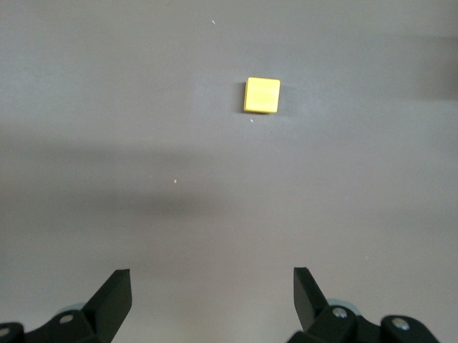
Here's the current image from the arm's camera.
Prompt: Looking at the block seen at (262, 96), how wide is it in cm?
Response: 5.6 centimetres

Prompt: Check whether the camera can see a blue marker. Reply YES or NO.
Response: NO

